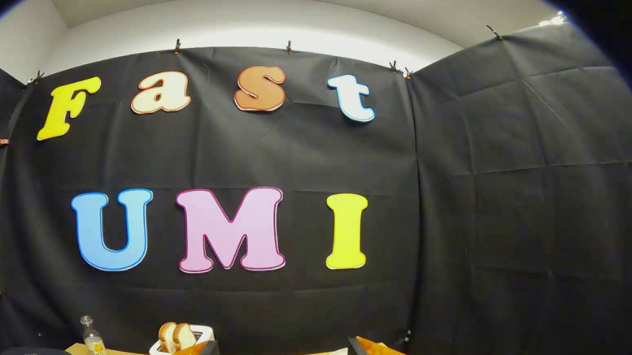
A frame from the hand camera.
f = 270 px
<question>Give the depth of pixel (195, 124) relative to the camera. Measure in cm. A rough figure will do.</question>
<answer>86 cm</answer>
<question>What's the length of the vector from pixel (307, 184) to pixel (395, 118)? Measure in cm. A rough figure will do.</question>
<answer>62 cm</answer>
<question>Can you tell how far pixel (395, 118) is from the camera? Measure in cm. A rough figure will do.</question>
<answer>121 cm</answer>
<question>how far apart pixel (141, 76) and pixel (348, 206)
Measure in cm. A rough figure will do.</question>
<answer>104 cm</answer>
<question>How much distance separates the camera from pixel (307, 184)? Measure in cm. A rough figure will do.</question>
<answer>93 cm</answer>
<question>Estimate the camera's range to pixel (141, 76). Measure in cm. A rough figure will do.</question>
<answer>82 cm</answer>
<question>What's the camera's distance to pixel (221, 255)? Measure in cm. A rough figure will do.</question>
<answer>76 cm</answer>
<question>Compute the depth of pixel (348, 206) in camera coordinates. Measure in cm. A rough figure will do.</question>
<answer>96 cm</answer>
